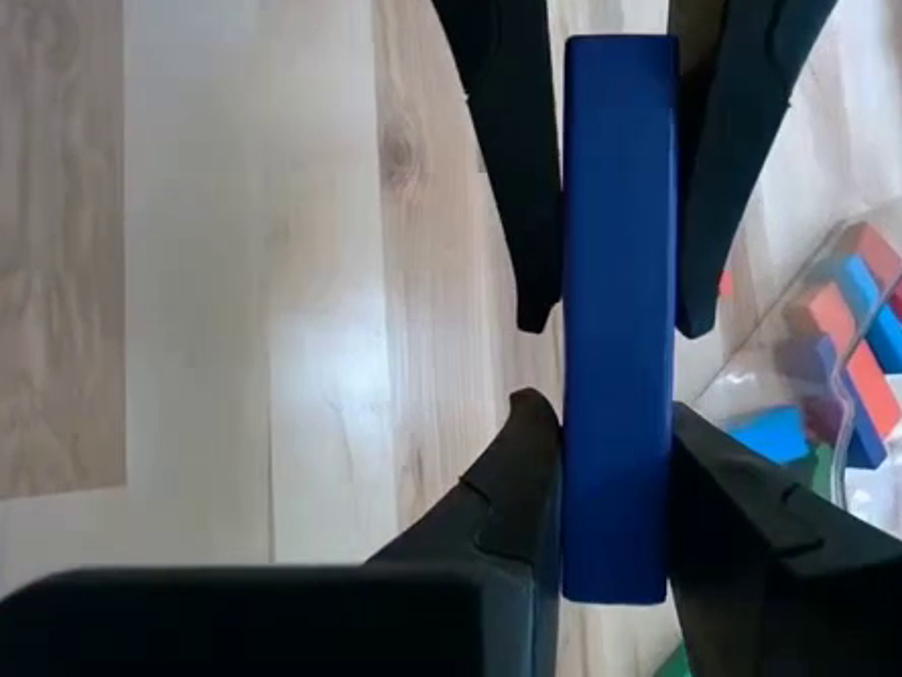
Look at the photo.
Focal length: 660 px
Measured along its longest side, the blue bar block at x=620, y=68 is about 0.08 m.
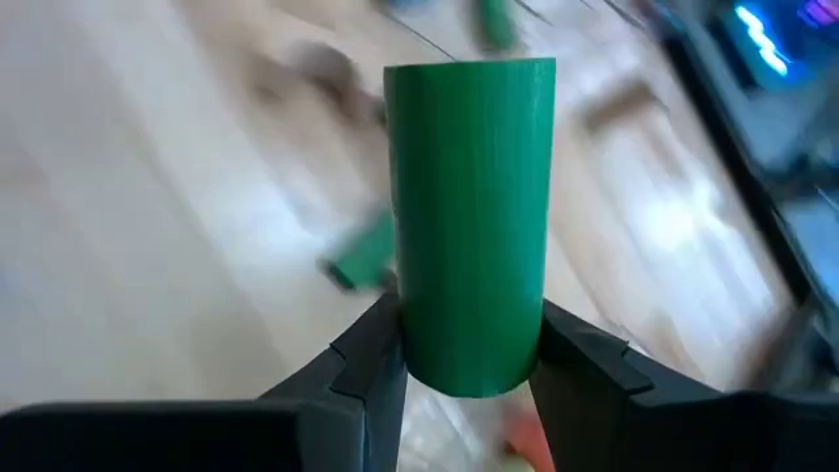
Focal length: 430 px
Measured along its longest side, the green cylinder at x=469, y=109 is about 0.06 m.
